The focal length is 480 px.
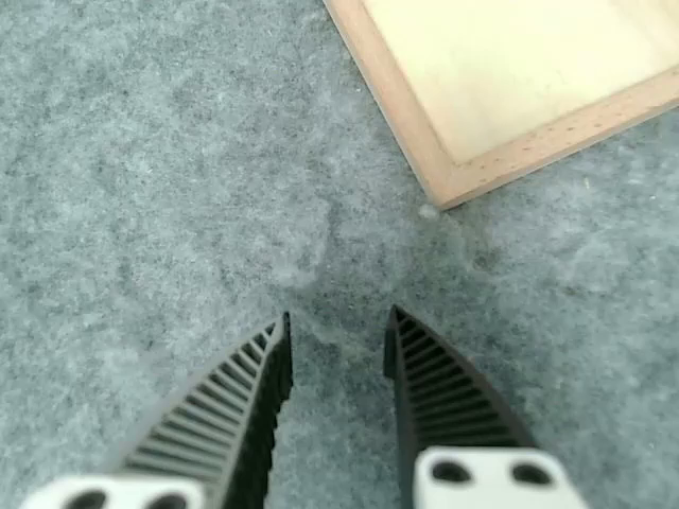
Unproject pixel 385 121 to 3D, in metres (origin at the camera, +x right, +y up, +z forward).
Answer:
(0.014, 0.041, 0.144)

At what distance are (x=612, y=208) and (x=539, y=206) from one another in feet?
0.062

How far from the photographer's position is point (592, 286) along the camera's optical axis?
5.00 inches

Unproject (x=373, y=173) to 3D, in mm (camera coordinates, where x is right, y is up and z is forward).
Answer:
(11, 25, 141)

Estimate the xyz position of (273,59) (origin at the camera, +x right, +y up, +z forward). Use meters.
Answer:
(-0.021, 0.063, 0.154)

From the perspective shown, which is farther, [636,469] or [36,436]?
[36,436]

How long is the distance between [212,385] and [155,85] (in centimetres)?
10.9

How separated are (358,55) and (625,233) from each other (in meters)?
0.091

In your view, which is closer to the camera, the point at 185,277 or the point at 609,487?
the point at 609,487

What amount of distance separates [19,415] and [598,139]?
0.604ft

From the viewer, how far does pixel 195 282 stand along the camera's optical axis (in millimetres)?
142

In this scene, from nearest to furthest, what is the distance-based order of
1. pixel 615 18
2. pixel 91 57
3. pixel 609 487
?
1. pixel 609 487
2. pixel 615 18
3. pixel 91 57

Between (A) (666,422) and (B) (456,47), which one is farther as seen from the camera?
(B) (456,47)

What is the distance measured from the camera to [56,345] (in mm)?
144

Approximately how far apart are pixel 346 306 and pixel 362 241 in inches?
0.76

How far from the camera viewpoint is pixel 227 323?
0.138 metres

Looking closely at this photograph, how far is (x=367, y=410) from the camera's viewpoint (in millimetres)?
128

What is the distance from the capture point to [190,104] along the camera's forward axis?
15.5 centimetres

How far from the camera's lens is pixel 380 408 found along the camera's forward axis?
0.128 m

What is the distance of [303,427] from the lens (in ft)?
0.424

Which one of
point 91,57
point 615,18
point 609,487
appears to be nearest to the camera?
point 609,487

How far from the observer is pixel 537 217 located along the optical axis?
0.434 ft

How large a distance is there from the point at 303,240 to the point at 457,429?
0.073m
